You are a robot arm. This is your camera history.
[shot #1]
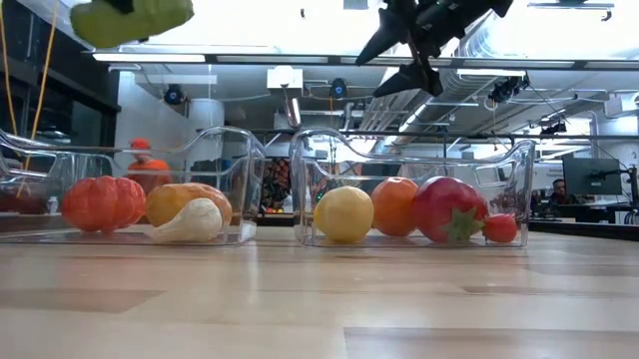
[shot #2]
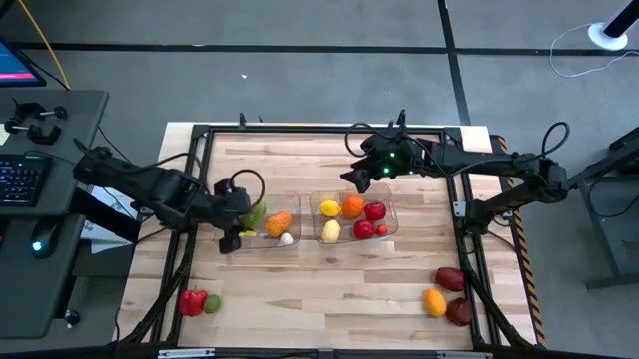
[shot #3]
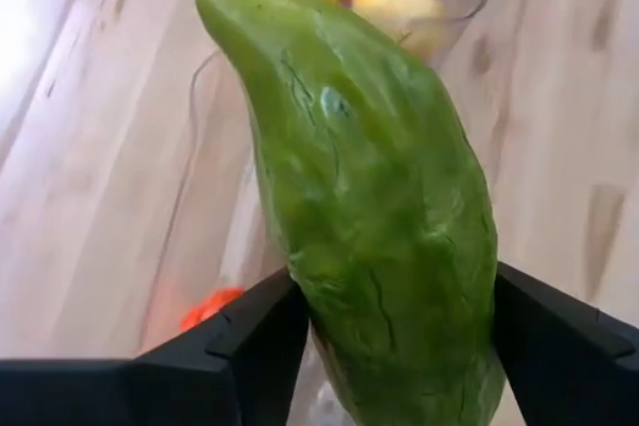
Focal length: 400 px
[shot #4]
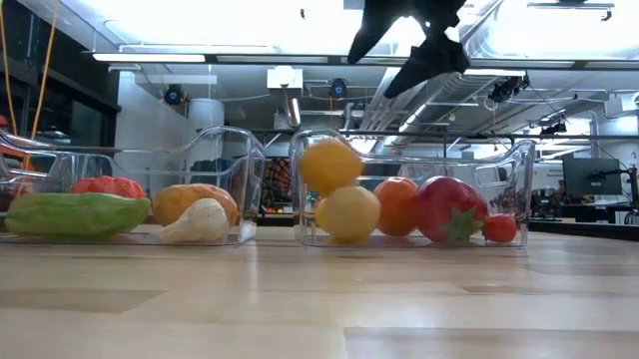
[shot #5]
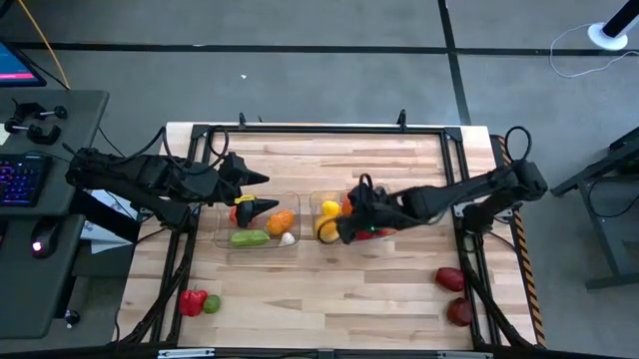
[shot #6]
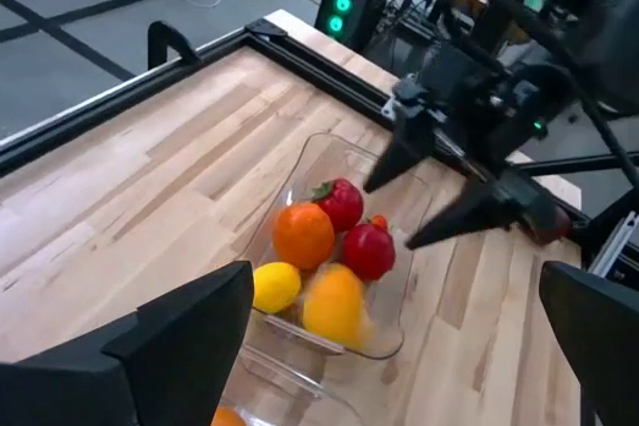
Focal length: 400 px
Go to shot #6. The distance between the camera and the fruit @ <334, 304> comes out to 0.396 m.
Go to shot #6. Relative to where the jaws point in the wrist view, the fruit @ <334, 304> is 0.165 m down.
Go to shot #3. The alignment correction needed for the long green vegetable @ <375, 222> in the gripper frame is 0.008 m to the left and 0.028 m up.
